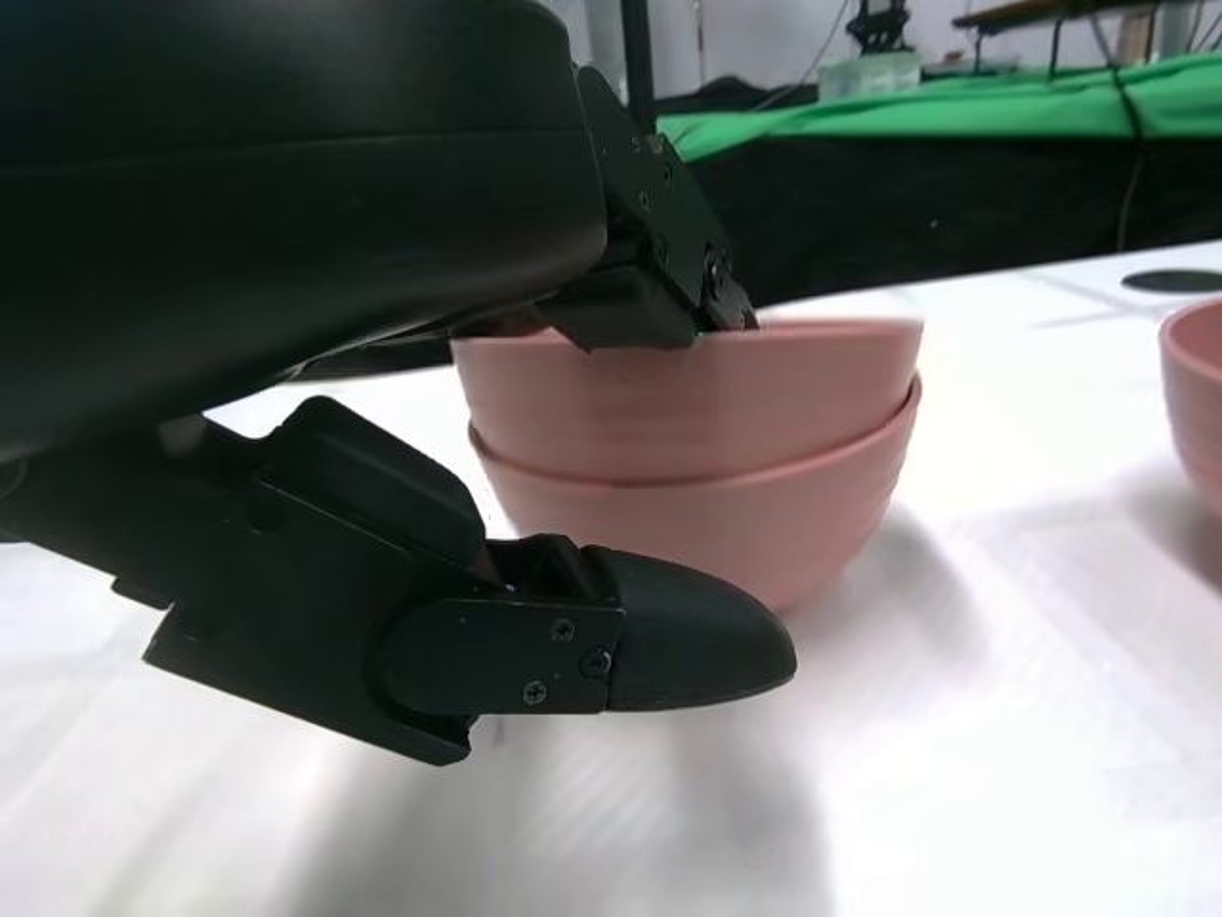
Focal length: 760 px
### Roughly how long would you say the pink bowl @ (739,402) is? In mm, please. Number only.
97

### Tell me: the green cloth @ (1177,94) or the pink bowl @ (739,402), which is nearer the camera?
pink bowl

